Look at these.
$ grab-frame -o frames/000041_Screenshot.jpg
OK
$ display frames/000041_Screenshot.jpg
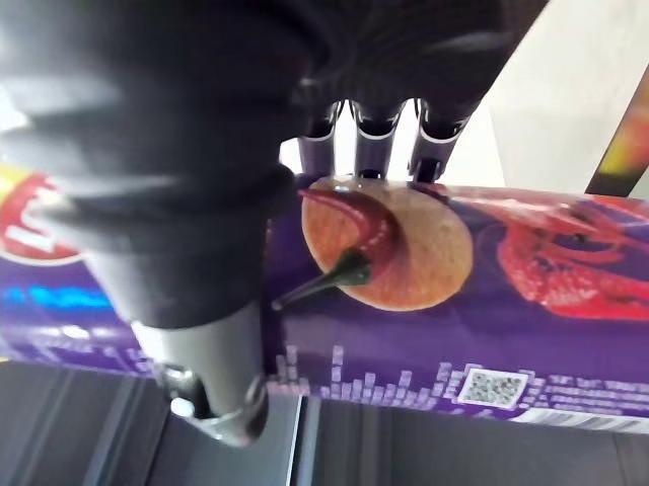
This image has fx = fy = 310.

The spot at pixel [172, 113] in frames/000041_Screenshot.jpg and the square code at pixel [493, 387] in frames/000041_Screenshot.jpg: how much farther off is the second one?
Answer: About 4.2 cm further away.
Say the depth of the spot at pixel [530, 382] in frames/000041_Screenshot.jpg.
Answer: Looks like 8.1 cm.
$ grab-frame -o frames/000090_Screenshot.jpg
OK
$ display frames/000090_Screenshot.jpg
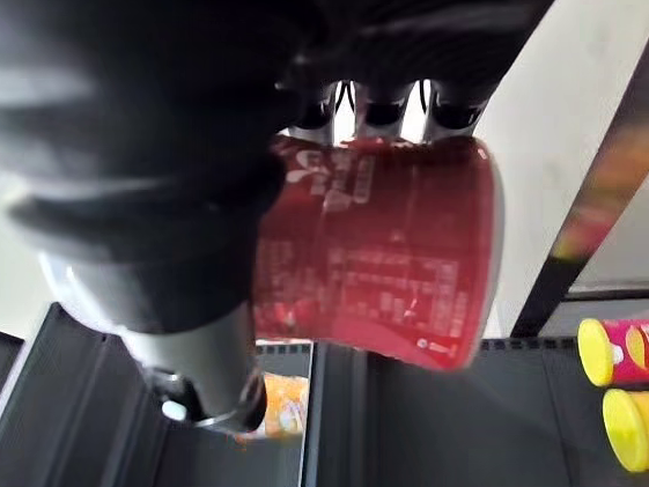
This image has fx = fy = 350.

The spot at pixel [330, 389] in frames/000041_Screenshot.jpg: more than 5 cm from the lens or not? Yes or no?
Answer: yes
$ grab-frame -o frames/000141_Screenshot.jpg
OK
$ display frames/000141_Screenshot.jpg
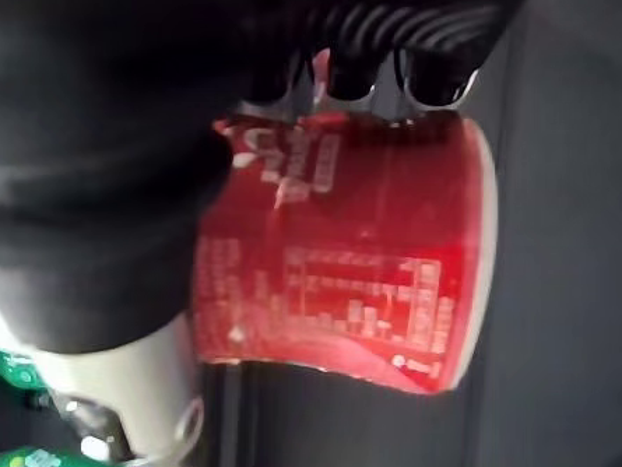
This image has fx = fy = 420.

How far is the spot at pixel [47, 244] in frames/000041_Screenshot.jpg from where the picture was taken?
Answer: 8.4 cm or so.
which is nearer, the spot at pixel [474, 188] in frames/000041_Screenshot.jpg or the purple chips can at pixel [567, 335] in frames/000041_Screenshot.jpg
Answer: Looks like the purple chips can at pixel [567, 335] in frames/000041_Screenshot.jpg.
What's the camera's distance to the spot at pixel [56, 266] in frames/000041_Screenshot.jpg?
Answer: Close to 8.3 cm.
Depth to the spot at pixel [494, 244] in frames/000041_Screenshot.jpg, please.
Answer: That's 9.0 cm.
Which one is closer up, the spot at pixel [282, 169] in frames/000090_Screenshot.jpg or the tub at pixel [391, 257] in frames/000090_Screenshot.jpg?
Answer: Pretty sure it's the spot at pixel [282, 169] in frames/000090_Screenshot.jpg.
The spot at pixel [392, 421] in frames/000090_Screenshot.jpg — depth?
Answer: About 53.7 cm from the camera.
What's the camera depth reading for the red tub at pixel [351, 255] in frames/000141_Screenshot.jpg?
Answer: Close to 9.3 cm.
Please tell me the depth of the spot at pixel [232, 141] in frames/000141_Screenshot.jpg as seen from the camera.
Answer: 9.8 cm or so.
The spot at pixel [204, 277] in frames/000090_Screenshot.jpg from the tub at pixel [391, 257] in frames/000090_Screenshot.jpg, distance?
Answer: Straight line: 4.8 cm.
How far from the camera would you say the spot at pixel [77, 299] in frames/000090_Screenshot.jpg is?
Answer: Somewhere near 6.4 cm.
